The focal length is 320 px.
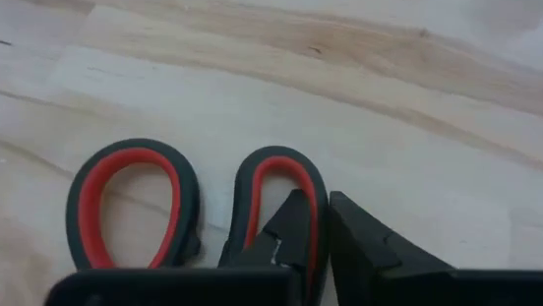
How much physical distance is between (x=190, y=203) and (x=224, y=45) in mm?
67

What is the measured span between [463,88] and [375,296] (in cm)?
10.6

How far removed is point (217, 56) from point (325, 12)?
52 mm

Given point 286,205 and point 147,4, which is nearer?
point 286,205

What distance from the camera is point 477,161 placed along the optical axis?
0.117 meters

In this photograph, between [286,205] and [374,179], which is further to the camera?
[374,179]

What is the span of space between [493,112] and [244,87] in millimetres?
101

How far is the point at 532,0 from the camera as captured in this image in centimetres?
14.8

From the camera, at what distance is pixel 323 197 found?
3.93 inches

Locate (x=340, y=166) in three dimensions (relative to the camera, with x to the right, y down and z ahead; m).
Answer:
(0.025, 0.005, 0.114)

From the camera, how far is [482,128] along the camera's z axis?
122mm

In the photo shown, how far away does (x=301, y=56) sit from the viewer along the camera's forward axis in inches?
5.11

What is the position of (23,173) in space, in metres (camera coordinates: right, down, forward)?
(-0.081, 0.007, 0.109)

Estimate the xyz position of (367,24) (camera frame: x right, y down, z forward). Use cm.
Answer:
(4.2, -5.7, 13.7)

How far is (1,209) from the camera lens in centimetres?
10.4

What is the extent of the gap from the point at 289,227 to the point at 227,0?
4.21 inches

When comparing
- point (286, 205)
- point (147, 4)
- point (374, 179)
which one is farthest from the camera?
point (147, 4)

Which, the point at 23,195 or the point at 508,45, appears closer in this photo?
the point at 23,195

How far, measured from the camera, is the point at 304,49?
131 millimetres

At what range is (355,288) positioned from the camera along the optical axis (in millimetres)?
71

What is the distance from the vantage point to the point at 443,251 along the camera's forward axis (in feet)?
0.344

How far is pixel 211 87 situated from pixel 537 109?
13.4 cm

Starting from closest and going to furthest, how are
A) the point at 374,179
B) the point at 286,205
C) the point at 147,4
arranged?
the point at 286,205
the point at 374,179
the point at 147,4
